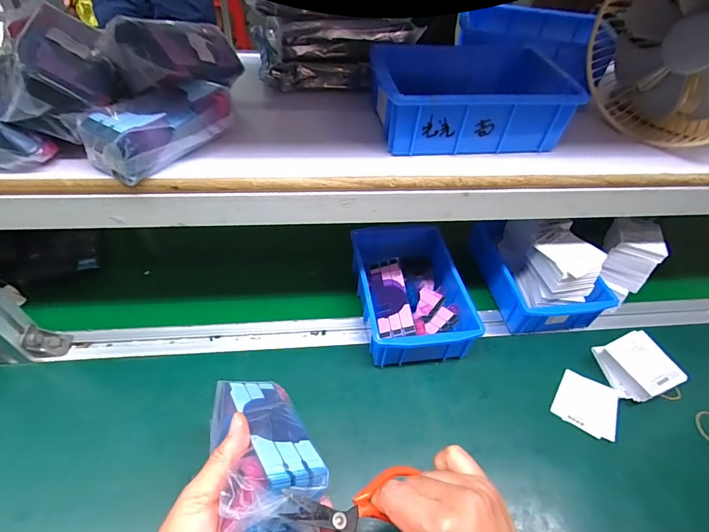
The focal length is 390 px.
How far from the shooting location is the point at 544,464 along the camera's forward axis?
42.7cm

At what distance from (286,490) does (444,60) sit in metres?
0.457

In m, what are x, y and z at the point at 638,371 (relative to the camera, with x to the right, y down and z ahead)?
(0.341, 0.127, 0.471)

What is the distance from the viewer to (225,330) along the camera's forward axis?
51.8 centimetres

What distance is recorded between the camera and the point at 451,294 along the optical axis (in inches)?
20.71

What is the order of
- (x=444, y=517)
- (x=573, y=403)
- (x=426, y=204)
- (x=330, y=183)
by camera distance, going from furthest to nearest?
1. (x=573, y=403)
2. (x=426, y=204)
3. (x=330, y=183)
4. (x=444, y=517)

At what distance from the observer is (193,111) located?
0.341m

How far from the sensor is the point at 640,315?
694mm

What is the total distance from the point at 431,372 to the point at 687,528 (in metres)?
0.302

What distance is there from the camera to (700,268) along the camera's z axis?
816 mm

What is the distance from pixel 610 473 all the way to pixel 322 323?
374mm

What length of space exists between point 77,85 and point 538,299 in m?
0.541

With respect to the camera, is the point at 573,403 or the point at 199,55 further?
the point at 573,403

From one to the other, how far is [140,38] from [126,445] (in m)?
0.396

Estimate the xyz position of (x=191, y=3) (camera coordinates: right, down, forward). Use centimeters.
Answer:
(-35.8, -58.0, 86.6)

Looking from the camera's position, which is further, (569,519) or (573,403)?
(573,403)

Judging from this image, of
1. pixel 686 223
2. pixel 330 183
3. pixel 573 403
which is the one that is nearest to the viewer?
pixel 330 183

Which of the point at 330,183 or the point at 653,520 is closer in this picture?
the point at 330,183

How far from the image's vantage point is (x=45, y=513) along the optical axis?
370mm

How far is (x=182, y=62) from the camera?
0.355 metres

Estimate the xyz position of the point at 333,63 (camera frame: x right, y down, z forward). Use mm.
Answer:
(-25, -238, 463)

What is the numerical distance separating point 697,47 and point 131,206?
567 millimetres

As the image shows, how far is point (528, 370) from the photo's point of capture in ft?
1.637
